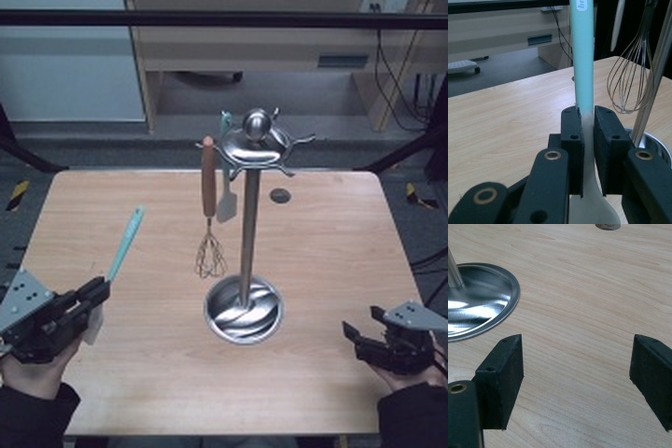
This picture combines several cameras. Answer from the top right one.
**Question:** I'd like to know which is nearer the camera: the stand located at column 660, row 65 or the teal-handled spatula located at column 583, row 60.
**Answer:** teal-handled spatula

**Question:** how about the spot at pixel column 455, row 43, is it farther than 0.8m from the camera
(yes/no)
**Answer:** yes

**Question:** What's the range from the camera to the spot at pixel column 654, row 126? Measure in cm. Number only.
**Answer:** 44.0

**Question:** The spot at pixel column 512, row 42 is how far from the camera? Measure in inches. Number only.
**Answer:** 58.1

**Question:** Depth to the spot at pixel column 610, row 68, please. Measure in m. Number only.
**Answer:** 0.677

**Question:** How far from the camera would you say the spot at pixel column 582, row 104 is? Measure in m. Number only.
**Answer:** 0.096

